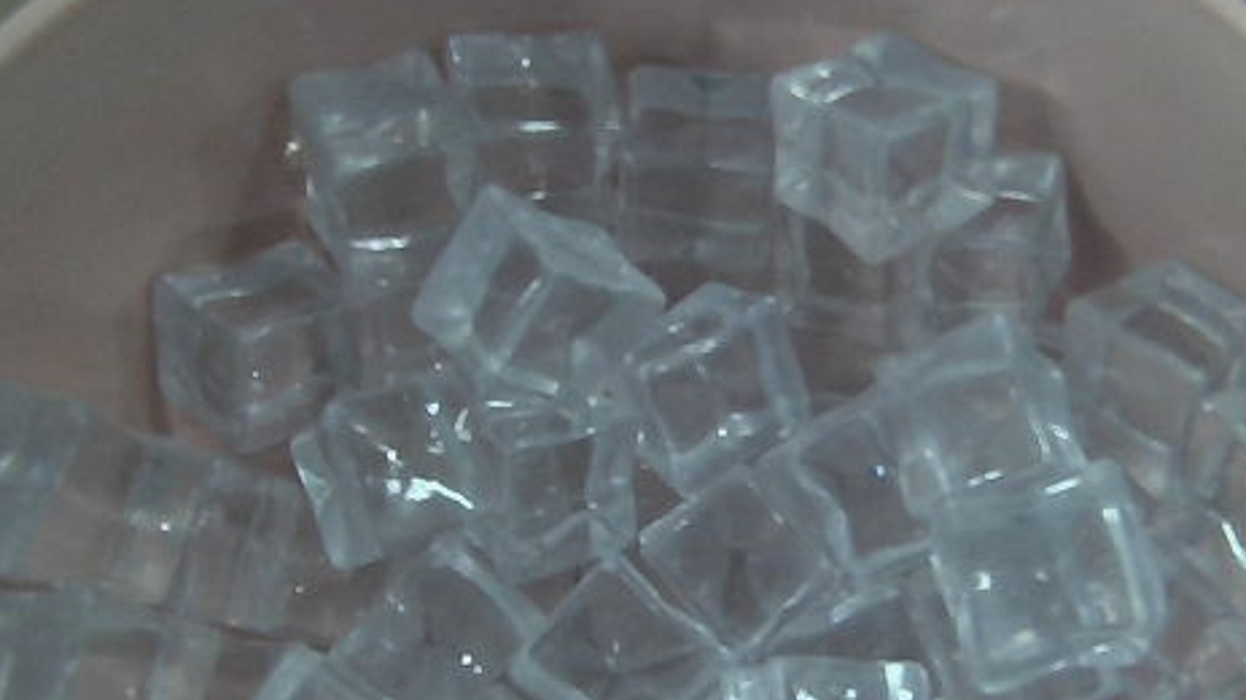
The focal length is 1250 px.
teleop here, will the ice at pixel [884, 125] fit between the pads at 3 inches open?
Yes.
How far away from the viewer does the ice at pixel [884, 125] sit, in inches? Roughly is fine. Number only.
6
